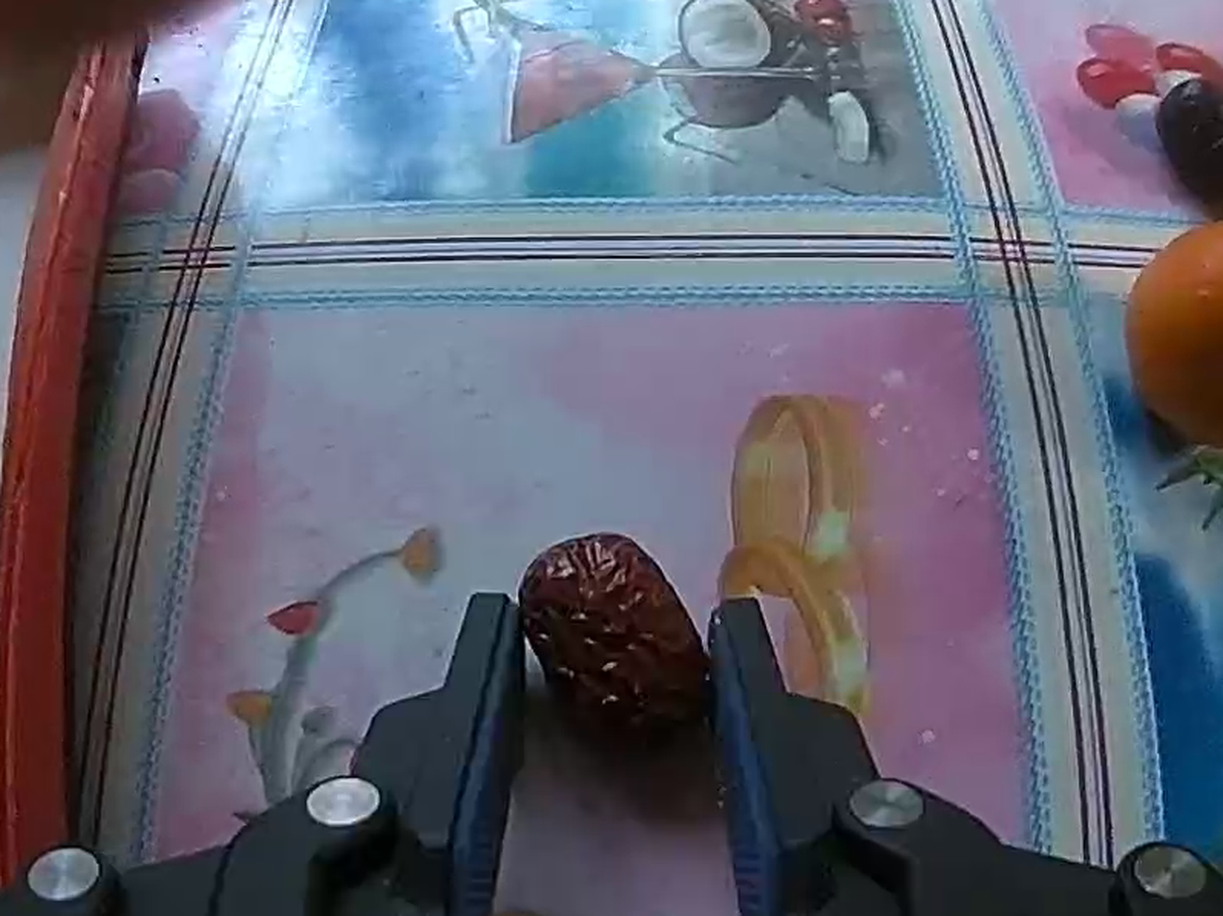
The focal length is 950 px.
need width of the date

About 0.7 inches

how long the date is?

About 1.1 inches

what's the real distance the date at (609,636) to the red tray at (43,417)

About 3.1 inches

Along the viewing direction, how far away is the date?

About 4.2 inches

